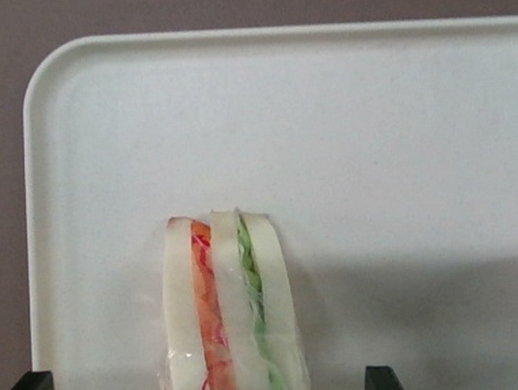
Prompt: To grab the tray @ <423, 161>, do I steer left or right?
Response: right

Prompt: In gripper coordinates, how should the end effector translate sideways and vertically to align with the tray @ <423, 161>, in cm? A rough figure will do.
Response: right: 9 cm and up: 5 cm

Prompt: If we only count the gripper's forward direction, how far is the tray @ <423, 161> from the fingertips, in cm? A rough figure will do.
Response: 8 cm

